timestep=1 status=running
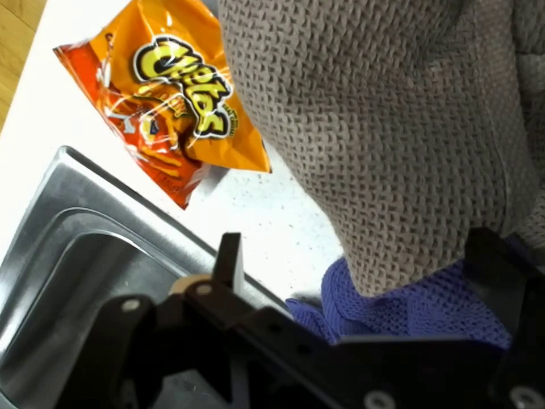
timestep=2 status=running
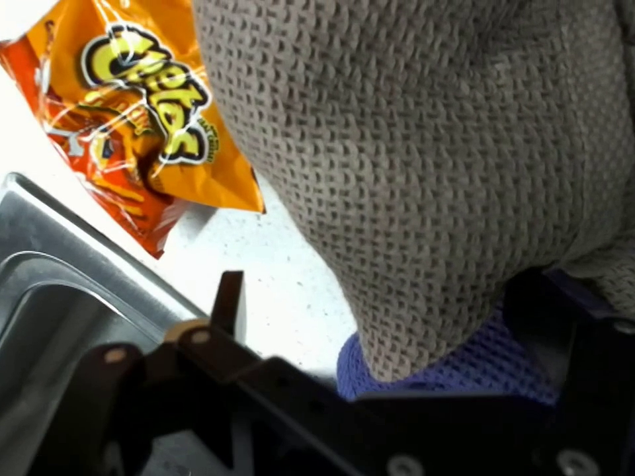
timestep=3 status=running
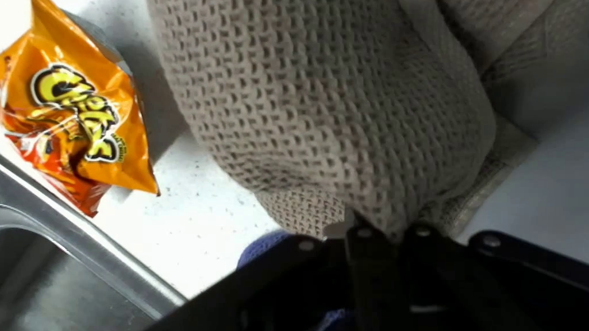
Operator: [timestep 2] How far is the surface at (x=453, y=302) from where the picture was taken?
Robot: 0.142 m
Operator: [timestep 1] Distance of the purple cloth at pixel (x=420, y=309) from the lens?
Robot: 0.233 m
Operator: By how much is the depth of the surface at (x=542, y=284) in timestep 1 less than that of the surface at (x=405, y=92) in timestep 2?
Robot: 0.024 m
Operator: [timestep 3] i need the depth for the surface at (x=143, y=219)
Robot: 0.306 m
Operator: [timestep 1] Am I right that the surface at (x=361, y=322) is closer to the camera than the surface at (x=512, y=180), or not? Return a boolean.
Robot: False
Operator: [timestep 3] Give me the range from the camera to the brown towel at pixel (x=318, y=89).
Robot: 0.129 m
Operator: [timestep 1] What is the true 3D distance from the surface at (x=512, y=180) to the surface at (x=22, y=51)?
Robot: 1.476 m
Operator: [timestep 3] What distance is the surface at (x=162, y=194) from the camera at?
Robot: 0.292 m
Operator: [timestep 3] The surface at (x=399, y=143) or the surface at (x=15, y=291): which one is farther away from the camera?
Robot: The surface at (x=15, y=291)
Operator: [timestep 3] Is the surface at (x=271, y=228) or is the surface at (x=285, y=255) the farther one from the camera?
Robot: The surface at (x=271, y=228)
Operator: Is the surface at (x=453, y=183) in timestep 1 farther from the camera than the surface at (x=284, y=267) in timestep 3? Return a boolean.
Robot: True
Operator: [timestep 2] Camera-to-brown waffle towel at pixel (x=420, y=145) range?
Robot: 0.129 m
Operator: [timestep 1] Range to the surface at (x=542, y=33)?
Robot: 0.179 m
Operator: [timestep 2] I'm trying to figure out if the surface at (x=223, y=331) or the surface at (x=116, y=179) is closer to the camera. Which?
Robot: The surface at (x=223, y=331)
